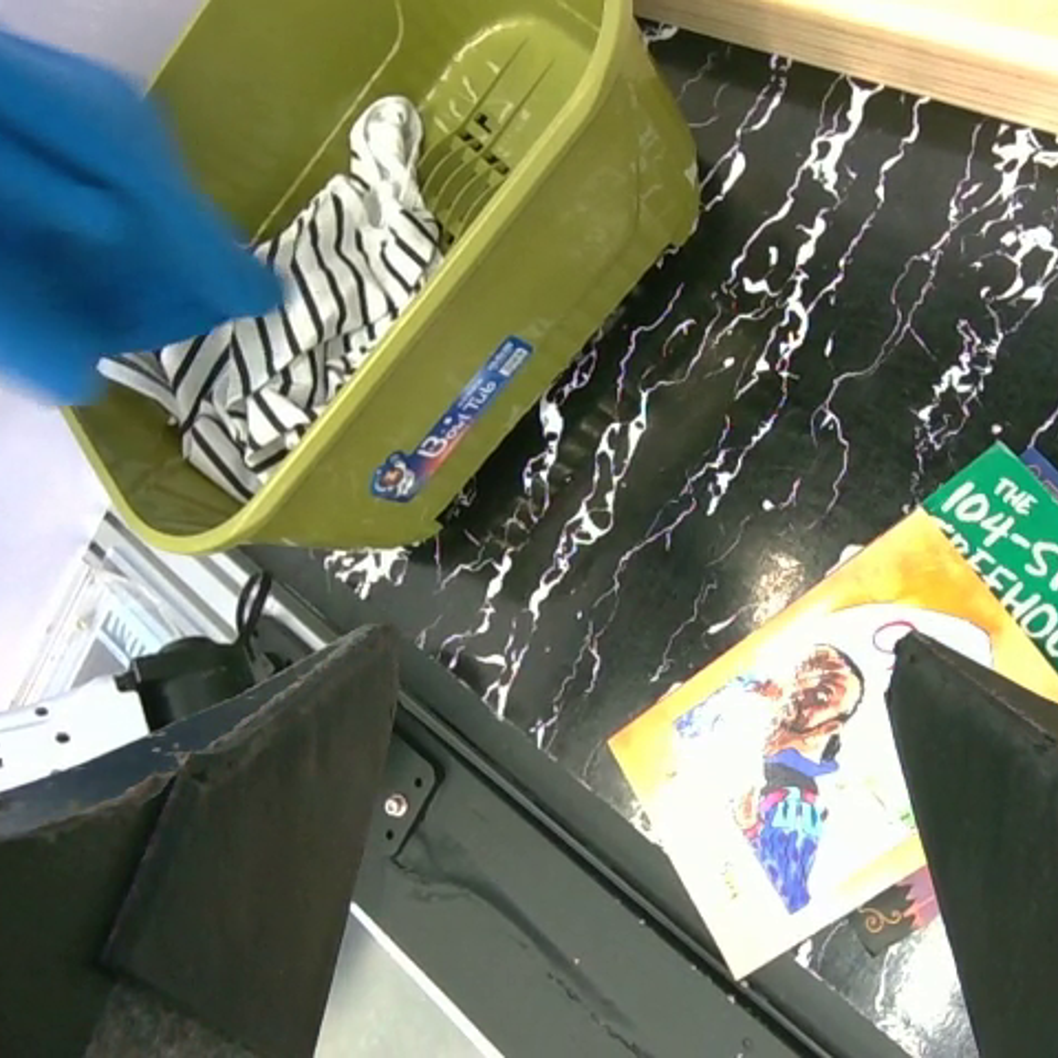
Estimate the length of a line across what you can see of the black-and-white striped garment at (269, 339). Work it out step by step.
Real span ≈ 21.5 cm
Edge pixels: (177, 427), (419, 199)
Apparent span = sqrt((419 - 177)^2 + (427 - 199)^2) = 332 px
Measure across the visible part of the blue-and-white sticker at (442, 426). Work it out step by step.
Real span ≈ 11.5 cm
Edge pixels: (384, 497), (515, 337)
Apparent span = sqrt((515 - 384)^2 + (497 - 337)^2) = 207 px
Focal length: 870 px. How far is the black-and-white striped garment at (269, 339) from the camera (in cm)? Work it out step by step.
Distance = focal length * real span / apparent span = 870 * 21.5 / 332 = 56.3 cm
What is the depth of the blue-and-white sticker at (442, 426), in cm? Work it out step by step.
Distance = focal length * real span / apparent span = 870 * 11.5 / 207 = 48.3 cm
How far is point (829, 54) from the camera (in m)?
0.495
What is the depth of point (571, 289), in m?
0.462
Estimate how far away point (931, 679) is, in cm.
12.7
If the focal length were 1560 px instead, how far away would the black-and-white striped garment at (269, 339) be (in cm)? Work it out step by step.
Distance = focal length * real span / apparent span = 1560 * 21.5 / 332 = 101.0 cm
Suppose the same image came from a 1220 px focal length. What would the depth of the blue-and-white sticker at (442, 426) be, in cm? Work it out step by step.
Distance = focal length * real span / apparent span = 1220 * 11.5 / 207 = 67.8 cm
